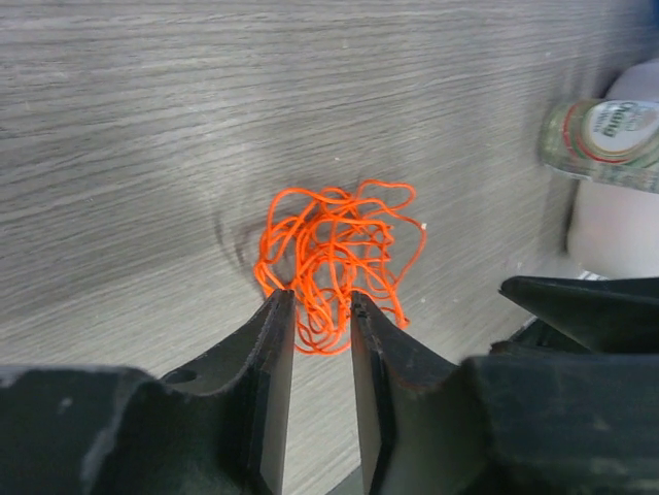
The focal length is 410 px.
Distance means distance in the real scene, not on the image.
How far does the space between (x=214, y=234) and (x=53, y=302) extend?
6.2 centimetres

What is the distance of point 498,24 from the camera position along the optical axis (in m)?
0.252

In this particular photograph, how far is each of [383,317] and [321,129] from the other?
0.110 meters

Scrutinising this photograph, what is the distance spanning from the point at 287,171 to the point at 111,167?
74 millimetres

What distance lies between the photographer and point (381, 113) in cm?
21.2

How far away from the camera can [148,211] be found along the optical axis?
0.493ft

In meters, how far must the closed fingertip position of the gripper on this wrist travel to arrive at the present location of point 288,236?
0.051

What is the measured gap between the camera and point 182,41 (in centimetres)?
13.9

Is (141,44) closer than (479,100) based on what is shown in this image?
Yes

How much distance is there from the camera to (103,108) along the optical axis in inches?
5.12

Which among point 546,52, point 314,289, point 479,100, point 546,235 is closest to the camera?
point 314,289

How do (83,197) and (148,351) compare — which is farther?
(148,351)

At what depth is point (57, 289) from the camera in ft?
0.454

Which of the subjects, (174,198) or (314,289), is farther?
(314,289)

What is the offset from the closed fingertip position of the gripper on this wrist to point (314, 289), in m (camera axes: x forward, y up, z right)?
(0.062, -0.002, -0.005)

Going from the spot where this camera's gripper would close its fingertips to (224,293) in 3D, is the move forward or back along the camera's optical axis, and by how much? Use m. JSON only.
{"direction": "forward", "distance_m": 0.035}

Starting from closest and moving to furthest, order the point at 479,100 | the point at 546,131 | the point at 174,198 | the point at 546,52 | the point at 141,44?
the point at 141,44 < the point at 174,198 < the point at 479,100 < the point at 546,52 < the point at 546,131

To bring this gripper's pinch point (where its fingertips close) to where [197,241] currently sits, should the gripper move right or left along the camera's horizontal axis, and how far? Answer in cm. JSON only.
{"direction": "left", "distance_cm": 5.2}

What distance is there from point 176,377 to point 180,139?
0.106 metres

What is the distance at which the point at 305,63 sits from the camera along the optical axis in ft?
0.566

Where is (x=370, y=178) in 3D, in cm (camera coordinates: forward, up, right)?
(22.2, 3.9, 2.2)

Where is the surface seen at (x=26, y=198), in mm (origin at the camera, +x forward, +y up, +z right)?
(124, 16, -95)

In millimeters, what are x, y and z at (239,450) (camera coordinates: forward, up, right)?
(58, -29, -13)

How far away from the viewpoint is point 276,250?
19.2cm

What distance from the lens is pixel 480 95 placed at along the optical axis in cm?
26.4

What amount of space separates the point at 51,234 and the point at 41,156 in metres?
0.026

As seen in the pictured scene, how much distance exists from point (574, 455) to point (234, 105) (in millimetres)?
158
